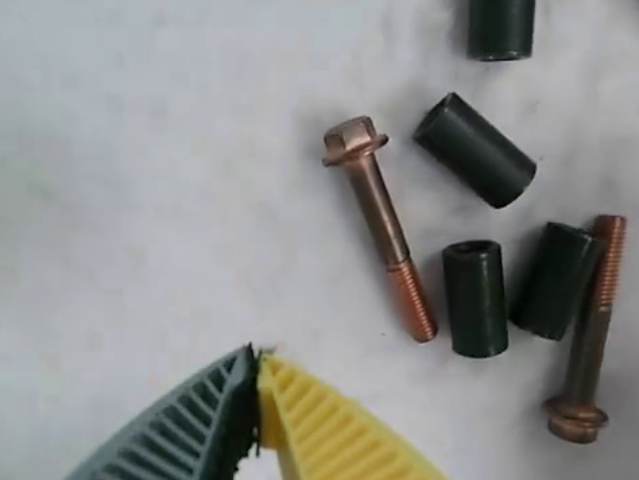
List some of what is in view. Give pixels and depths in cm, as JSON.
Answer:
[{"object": "flange-headed bolt", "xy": [379, 225], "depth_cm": 19.1}]

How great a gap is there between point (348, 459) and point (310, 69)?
0.423ft

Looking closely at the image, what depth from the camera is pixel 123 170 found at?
197 millimetres

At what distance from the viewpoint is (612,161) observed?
7.71 inches

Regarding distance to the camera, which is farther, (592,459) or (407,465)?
(592,459)

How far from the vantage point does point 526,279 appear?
19.6 centimetres

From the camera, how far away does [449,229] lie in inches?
7.88

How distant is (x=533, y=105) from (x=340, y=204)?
66 mm

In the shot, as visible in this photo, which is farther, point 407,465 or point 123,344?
point 123,344

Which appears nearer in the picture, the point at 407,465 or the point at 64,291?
the point at 407,465

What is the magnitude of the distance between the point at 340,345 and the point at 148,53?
113mm

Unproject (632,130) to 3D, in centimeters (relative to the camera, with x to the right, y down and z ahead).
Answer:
(9.7, -3.4, 19.4)

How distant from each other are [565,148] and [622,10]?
0.140 ft

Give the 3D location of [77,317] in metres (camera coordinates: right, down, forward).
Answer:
(-0.083, 0.027, 0.206)

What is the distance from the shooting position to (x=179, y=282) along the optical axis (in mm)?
204

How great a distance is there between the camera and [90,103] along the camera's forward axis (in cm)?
19.4

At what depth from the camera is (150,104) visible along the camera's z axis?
0.194m

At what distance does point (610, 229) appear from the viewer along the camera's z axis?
19.2 cm
